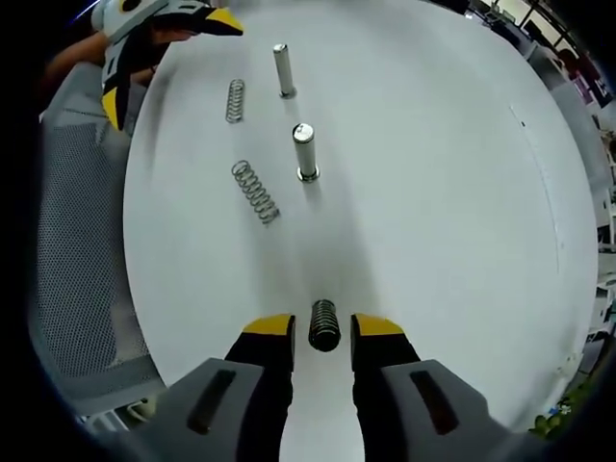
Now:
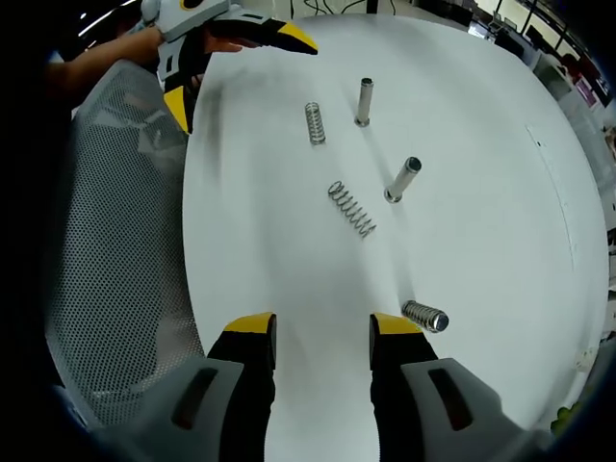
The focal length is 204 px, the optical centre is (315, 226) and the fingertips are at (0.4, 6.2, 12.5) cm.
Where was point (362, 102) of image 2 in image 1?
[281, 72]
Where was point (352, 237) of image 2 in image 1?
[256, 224]
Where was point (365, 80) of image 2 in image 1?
[278, 47]
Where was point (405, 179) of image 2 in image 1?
[299, 152]
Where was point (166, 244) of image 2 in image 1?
[113, 232]
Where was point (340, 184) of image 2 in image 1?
[245, 164]
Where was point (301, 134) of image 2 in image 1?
[223, 114]
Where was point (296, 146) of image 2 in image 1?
[217, 127]
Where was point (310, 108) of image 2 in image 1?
[234, 85]
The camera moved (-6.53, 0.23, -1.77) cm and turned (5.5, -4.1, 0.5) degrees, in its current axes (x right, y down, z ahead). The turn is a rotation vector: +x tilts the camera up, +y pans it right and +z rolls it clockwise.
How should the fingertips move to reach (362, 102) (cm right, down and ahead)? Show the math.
Match in image 1: (281, 72)
Lens distortion: too large to triangulate
Depth by eye ≈ 16.6 cm
Right of the camera ≈ 4.5 cm
Down from the camera ≈ -11.9 cm
Offset = (right, down, depth) - fingertips = (4.5, -11.9, 16.6) - (0.4, 6.2, 12.5) = (4.1, -18.1, 4.1) cm
If I closed now, would that point be between the fingertips? no
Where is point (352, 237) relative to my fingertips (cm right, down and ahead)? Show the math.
Match in image 1: (256, 224)
Lens distortion: small
Without the rotation = (256, 224) rotated by (-5.5, 4.1, -0.5) degrees = (271, 244)
Shift in x = 271 - 352 = -81 px
Pixels from centre = 271 - 315 = -44 px
Depth = (focal length × move right - pixels from centre × move ahead) / shift = (204 × (-6.53) - (-44) × (-1.77)) / (-81) = (-1332.12 - 77.88) / (-81) = -1410 / (-81) = 17.4 cm
Right of the camera = (x - centre x) × depth / focal length = (352 - 315) × 17.4 / 204 = 3.2 cm
Down from the camera = (y - centre y) × depth / focal length = (237 - 226) × 17.4 / 204 = 0.9 cm
Offset = (right, down, depth) - fingertips = (3.2, 0.9, 17.4) - (0.4, 6.2, 12.5) = (2.8, -5.3, 4.9) cm
If I closed now, would that point be between the fingertips? no
